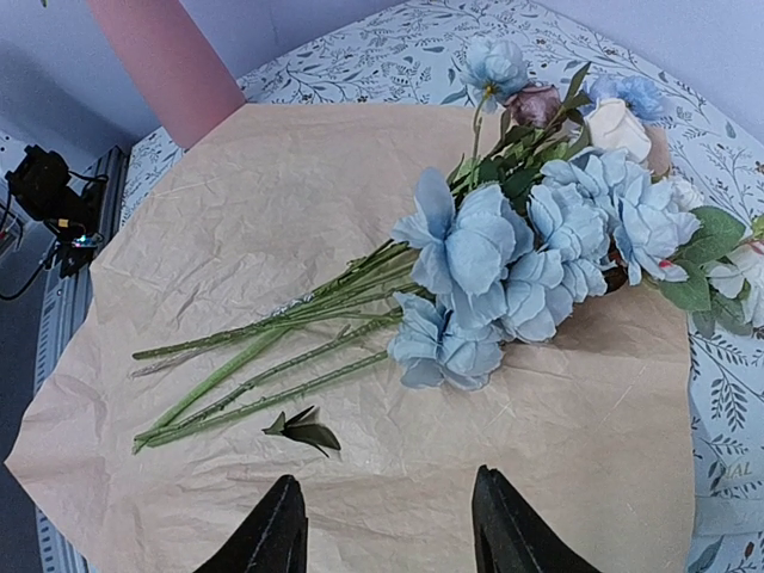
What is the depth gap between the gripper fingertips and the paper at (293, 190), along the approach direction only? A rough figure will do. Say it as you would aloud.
Three hundred twenty-three millimetres
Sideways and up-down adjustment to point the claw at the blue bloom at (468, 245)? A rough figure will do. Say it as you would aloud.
Right: thirty-nine millimetres; up: twenty-three millimetres
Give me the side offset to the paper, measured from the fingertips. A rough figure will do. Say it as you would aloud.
Left: eighty-nine millimetres
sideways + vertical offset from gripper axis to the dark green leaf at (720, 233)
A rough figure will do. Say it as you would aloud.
Right: one hundred ninety-seven millimetres; up: thirty-seven millimetres
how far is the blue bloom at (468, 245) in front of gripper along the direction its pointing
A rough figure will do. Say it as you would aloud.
One hundred eighteen millimetres
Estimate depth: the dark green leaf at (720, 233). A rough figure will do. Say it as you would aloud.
One hundred eighty-two millimetres
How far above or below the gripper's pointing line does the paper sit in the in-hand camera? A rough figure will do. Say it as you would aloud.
Up: eight millimetres
